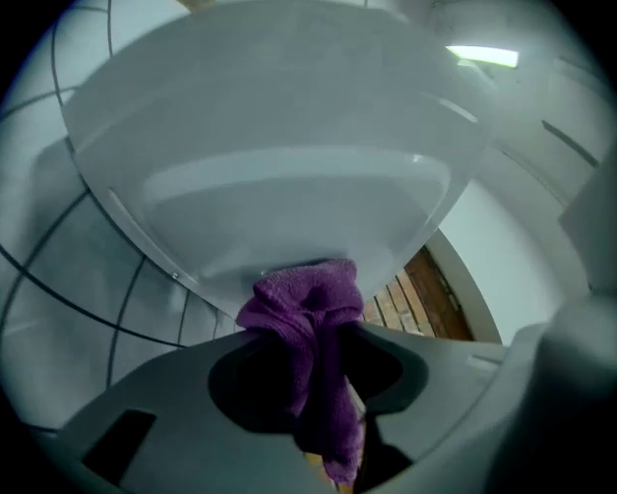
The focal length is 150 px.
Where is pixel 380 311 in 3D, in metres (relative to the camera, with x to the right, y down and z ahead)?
(0.222, 0.200, 0.411)

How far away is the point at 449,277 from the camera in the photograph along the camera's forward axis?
42.2 centimetres

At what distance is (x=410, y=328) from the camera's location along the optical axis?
37.3 centimetres

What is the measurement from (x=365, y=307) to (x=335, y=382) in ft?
1.286

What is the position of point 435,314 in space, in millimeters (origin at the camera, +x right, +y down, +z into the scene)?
(439, 233, 392)

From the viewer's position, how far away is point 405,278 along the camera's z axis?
1.579ft

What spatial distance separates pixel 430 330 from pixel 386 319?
0.557 ft

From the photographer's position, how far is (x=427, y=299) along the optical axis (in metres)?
0.427

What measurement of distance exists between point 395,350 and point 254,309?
7.7 centimetres

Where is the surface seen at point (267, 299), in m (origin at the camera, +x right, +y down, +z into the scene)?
(-0.023, 0.029, 0.079)

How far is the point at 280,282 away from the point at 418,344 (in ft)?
0.250

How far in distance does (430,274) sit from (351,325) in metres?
0.620

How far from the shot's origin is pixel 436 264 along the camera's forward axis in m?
0.501

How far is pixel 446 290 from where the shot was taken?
0.442 meters

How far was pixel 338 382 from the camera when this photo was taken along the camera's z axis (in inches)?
2.94

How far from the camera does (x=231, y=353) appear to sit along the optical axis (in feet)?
0.163

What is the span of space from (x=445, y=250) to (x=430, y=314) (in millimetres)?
243

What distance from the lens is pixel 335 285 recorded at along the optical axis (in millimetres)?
91
